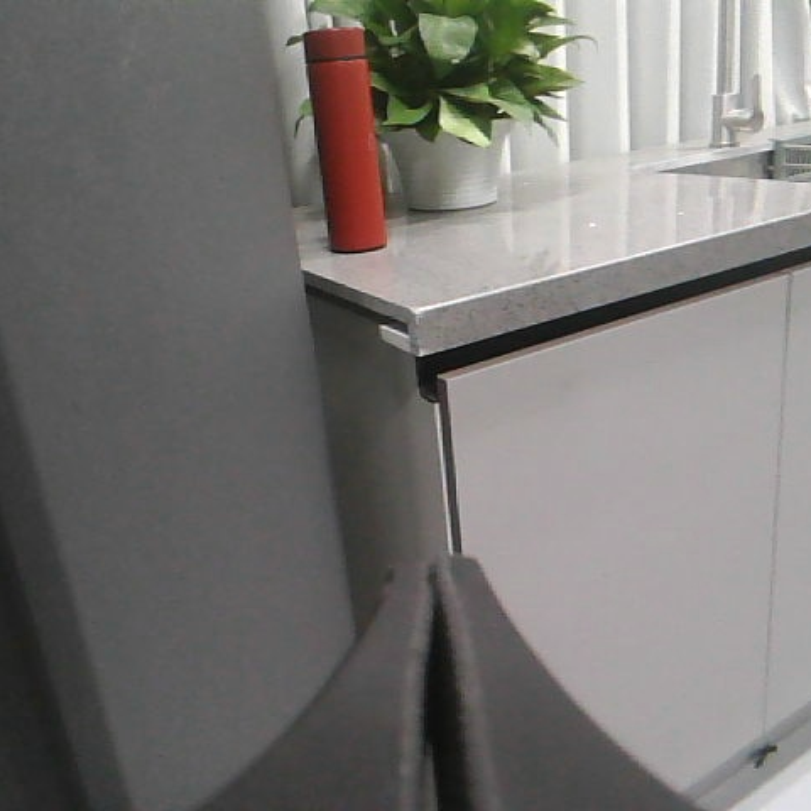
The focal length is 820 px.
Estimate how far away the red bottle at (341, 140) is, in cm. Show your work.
True size: about 6.8 cm
Edge pixels: (317, 143), (377, 136)
Size in the image = sqrt((377 - 317)^2 + (143 - 136)^2) = 60 px
Distance from the camera = focal length * true size / size in the image = 820 * 6.8 / 60 = 92.9 cm
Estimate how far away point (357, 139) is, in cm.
91.2
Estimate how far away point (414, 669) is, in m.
0.08
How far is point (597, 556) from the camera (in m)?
0.95
